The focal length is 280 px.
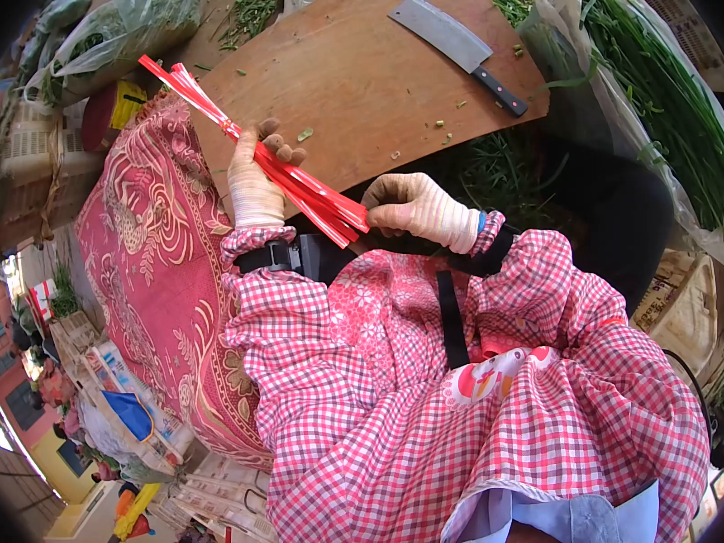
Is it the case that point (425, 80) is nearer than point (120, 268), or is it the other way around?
point (425, 80)

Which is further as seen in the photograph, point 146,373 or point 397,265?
point 146,373

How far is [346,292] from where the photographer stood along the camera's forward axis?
0.39 m

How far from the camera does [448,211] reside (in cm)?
28.7

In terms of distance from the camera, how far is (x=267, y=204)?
0.990 ft

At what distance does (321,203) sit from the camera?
1.051 feet

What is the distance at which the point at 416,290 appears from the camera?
1.831 ft

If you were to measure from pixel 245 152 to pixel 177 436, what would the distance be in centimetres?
132.0

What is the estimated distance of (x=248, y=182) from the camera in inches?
11.18

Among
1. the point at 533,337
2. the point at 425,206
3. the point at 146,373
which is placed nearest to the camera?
the point at 425,206

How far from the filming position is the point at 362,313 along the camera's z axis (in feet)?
1.20

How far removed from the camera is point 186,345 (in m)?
0.49

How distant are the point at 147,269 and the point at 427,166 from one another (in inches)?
27.32

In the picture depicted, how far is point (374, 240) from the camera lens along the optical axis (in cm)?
72.7

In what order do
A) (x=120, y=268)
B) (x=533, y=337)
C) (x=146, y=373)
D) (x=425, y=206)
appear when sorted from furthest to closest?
(x=146, y=373) → (x=120, y=268) → (x=533, y=337) → (x=425, y=206)

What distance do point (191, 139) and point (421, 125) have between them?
0.49m

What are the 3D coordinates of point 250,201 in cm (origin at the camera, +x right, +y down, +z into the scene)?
(-12.5, -7.8, 28.7)

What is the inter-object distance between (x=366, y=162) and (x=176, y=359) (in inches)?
22.99

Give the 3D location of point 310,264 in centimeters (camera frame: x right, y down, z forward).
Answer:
(-6.5, -0.9, 34.5)

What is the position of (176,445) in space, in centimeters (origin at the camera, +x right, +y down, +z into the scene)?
(-85.7, 79.7, 87.1)

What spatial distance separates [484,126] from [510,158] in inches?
9.12

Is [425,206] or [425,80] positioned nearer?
[425,206]

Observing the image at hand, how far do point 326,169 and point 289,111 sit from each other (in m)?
0.12
